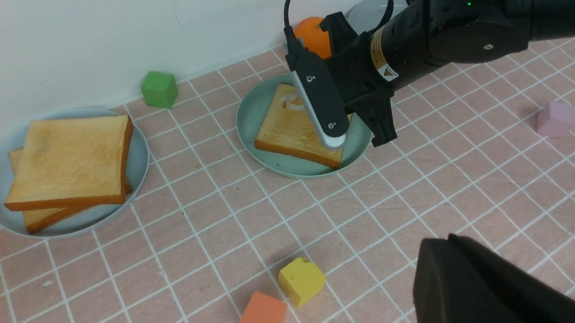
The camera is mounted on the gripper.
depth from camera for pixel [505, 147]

59.3 cm

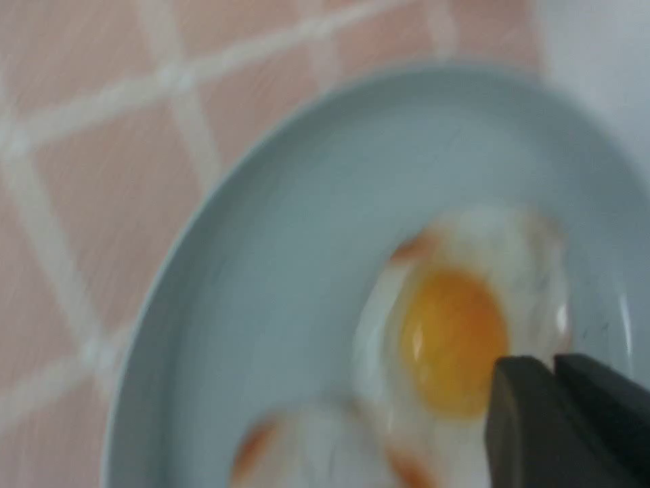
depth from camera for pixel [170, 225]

16.1 cm

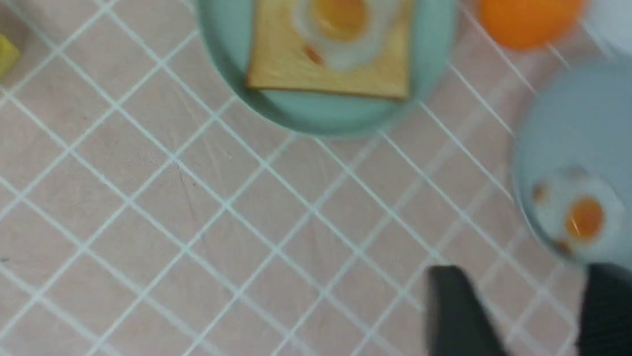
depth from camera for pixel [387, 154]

40.2 cm

